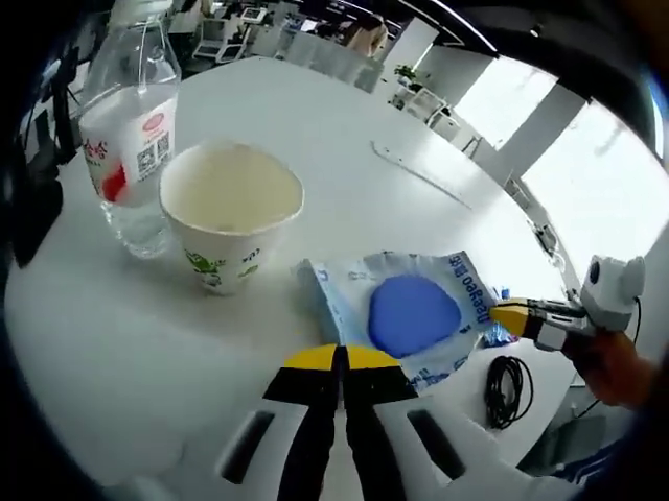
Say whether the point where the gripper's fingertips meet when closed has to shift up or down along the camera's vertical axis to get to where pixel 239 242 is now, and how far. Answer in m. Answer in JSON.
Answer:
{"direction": "up", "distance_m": 0.053}

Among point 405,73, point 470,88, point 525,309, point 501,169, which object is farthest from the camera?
point 470,88

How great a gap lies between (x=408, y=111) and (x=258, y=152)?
334.4cm

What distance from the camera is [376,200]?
0.930 feet

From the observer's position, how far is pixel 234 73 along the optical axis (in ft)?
1.22

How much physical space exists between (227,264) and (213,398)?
0.286 feet

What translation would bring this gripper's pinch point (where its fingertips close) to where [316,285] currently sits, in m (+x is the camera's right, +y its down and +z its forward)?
(-0.017, -0.022, 0.047)

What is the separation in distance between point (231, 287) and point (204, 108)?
1.008 ft

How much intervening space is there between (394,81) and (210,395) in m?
3.59

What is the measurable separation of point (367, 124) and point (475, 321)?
0.46m

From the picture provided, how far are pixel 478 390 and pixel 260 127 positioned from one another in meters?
0.45

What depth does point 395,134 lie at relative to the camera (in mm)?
512

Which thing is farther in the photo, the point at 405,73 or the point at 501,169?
the point at 405,73

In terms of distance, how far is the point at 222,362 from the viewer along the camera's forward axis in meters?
0.11

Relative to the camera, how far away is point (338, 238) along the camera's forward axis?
215 millimetres

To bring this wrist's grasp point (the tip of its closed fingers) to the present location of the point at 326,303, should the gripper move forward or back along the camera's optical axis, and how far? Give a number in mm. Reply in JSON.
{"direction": "forward", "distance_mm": 32}

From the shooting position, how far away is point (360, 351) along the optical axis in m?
0.09

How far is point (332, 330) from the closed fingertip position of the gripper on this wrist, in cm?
2.7

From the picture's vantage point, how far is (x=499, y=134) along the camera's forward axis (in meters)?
2.41

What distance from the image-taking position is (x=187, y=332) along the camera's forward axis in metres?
0.11

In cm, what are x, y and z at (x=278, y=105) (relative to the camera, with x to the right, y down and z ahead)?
(-11.5, -26.4, 33.5)

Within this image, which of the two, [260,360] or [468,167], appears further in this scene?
[468,167]

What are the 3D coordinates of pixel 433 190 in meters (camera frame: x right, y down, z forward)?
(0.183, -0.116, 0.402)

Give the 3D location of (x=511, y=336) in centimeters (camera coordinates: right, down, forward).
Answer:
(27.6, 14.2, 25.6)

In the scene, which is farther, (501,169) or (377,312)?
(501,169)

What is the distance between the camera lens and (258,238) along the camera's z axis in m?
0.09

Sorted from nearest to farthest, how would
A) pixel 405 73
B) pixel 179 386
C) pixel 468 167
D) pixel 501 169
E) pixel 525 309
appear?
pixel 179 386 → pixel 525 309 → pixel 468 167 → pixel 501 169 → pixel 405 73
